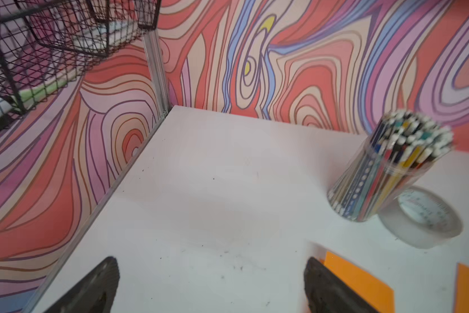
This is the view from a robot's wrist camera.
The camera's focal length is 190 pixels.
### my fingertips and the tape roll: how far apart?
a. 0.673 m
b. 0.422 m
b

